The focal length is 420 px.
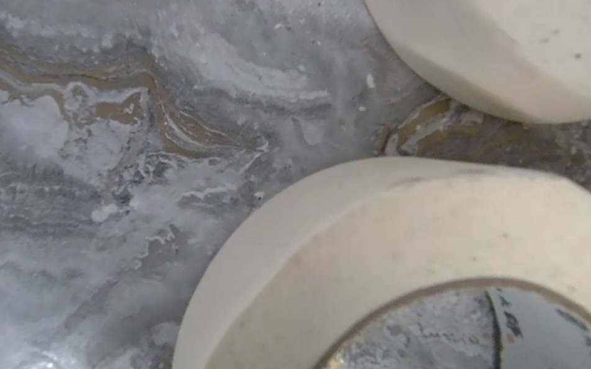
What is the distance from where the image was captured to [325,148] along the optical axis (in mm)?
123

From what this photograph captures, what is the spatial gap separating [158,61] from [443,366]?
118 mm

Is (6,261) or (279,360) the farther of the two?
(6,261)

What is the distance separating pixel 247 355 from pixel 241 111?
0.066 m

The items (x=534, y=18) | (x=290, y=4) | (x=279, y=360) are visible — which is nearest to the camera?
(x=279, y=360)

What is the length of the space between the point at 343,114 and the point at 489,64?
1.45 inches

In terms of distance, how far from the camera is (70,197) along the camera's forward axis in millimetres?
109

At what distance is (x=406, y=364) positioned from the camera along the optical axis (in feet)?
0.428

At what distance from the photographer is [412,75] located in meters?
0.128

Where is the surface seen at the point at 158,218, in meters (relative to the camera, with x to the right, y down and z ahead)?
(-0.040, 0.009, 0.114)

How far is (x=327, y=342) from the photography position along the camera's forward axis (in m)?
0.076

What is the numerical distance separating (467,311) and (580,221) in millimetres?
55

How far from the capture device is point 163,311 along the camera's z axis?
0.115m

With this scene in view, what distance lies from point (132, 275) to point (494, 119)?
113 mm

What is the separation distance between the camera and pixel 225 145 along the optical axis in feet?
0.385

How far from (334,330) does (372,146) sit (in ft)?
0.204

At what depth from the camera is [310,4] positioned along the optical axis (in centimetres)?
12.1

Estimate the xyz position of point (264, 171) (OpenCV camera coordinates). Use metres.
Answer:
(-0.010, -0.004, 0.120)

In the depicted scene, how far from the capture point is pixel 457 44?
105mm

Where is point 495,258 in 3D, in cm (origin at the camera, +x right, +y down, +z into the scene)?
(3.5, 1.3, 8.3)

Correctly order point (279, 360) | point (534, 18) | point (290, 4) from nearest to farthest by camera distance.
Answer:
1. point (279, 360)
2. point (534, 18)
3. point (290, 4)

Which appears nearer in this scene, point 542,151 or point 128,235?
point 128,235

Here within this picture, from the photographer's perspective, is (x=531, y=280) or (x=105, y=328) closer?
(x=531, y=280)
